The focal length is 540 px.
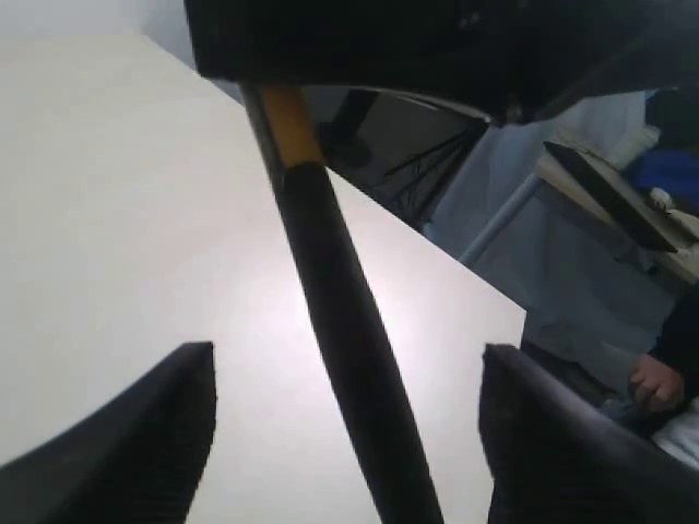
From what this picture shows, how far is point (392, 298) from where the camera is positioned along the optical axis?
60.9 cm

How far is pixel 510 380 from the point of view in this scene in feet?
0.33

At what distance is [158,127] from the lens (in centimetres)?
64.3

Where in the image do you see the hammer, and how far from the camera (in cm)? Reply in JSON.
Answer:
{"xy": [339, 305], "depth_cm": 9.4}

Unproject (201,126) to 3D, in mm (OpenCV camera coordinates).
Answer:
(-187, -143, 692)

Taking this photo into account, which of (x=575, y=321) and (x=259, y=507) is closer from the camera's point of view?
(x=259, y=507)

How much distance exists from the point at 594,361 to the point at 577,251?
46.3 centimetres

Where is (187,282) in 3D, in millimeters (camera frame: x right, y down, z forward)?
(-143, 40, 481)

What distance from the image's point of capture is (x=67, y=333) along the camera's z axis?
1.279ft

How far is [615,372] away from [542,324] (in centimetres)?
30.3

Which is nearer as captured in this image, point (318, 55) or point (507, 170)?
point (318, 55)

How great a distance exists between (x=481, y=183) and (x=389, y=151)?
1.01 m

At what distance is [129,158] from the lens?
0.57 meters

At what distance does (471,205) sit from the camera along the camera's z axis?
2053mm

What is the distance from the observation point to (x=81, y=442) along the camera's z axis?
76mm

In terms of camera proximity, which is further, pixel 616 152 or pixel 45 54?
pixel 616 152

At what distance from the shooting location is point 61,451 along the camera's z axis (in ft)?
0.24

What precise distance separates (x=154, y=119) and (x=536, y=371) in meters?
0.64
